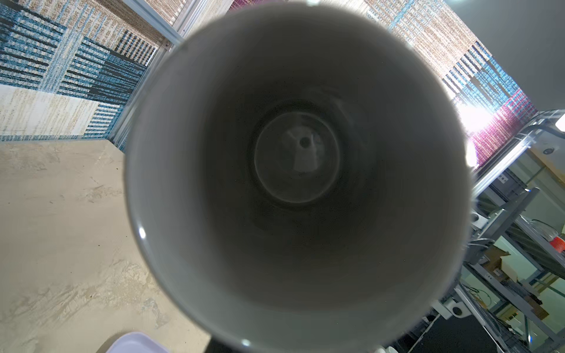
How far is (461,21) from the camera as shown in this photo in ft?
1.850

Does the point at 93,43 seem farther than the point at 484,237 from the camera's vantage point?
No

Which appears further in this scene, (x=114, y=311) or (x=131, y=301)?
(x=131, y=301)

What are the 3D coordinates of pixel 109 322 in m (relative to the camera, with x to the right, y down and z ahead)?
(-0.251, 0.222, 0.307)

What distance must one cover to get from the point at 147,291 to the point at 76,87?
48.8 centimetres

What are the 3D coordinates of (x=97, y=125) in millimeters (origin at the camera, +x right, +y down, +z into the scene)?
(-535, -129, 612)

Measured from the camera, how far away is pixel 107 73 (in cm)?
53.3

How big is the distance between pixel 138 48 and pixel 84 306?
58.7cm

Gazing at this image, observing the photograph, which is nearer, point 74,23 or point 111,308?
point 111,308

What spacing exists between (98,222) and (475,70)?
1057 mm

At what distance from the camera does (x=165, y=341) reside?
339mm

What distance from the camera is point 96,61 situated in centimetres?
49.1

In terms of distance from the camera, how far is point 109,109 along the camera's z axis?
2.007 ft

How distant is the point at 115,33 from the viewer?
18.96 inches

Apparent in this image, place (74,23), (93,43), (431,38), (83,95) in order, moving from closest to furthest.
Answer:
(74,23) < (93,43) < (83,95) < (431,38)

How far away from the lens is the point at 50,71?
422 millimetres

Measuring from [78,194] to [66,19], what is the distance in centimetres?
33.0

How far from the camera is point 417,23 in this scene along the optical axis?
0.572 m

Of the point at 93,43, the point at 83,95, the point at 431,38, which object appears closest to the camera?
the point at 93,43

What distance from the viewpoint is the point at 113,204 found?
474 millimetres

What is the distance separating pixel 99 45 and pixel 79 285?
0.489m

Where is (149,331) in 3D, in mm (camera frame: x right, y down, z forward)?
(-205, 254, 334)

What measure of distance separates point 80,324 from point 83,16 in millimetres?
532
